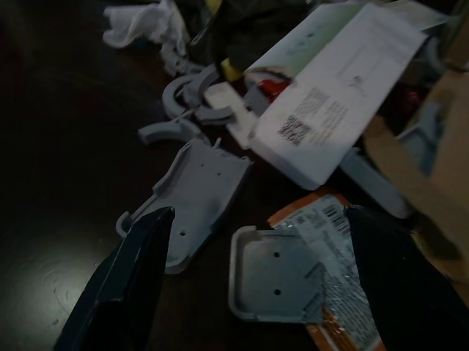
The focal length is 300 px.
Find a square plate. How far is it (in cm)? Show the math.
Position in the image: (274, 275)
Endpoints: (228, 273), (323, 276)
Span in pixels = sqrt((323 - 228)^2 + (276 - 273)^2) = 95 px
Physical span: about 4.8 cm
Distance = focal length * physical span / span in pixels = 300 * 4.8 / 95 = 15.2 cm
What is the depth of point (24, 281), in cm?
14.9
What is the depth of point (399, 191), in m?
0.161
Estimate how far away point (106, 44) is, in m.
0.332
